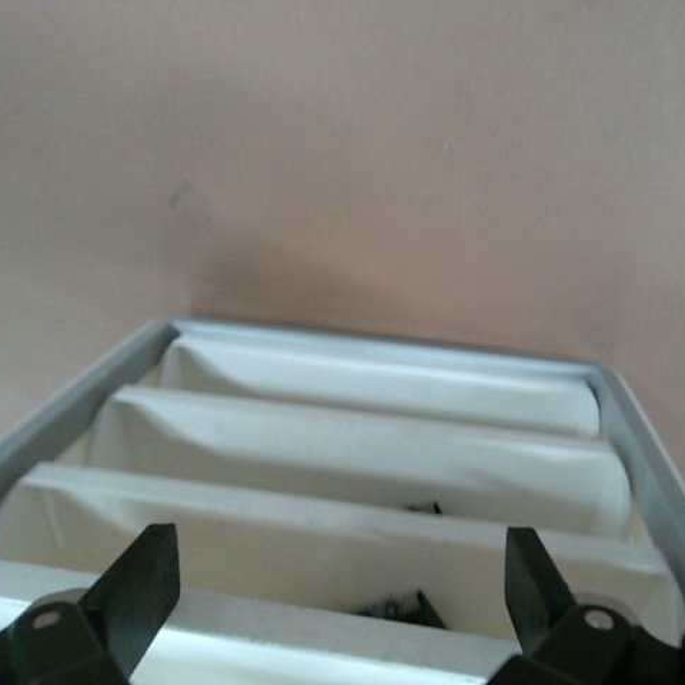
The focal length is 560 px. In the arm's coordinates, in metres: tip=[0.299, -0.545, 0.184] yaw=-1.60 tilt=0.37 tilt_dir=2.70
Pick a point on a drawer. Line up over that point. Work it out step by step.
Drawer: at (344, 537)
Spot straight below the gripper: (408, 321)
Error right in the picture ≈ -0.009 m
Error up in the picture ≈ -0.028 m
Picture right, in the arm's axes = (cos(yaw), sin(yaw)) = (cos(-1.60), sin(-1.60)) = (-0.029, -1.000)
Picture up, in the arm's axes = (-sin(yaw), cos(yaw)) = (1.000, -0.029)
Move = error right · picture right + error up · picture up = -0.009 · (-0.029, -1.000) + (-0.028) · (1.000, -0.029) = (-0.028, 0.010) m
New position = tip + move = (0.299, -0.545) + (-0.028, 0.010) = (0.271, -0.535) m
Distance to move = √((-0.028)² + 0.010²) = 0.030 m
Already lined up (within 0.02 m)? 0.030 ≥ 0.02, so no
